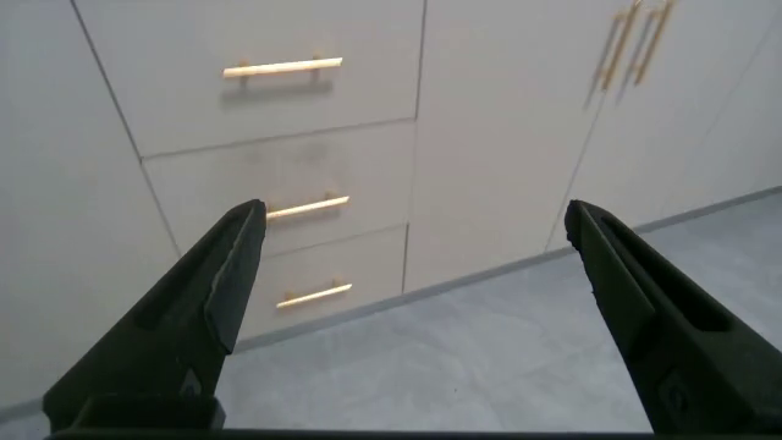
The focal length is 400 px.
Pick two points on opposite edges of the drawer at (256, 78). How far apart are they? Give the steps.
Actual span ~ 39.3 cm
Endpoints: (109, 78), (417, 78)
Span in pixels = 417 - 109 = 308 px
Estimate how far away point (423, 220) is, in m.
0.799
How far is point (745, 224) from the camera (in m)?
1.397
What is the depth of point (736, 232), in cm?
136.2
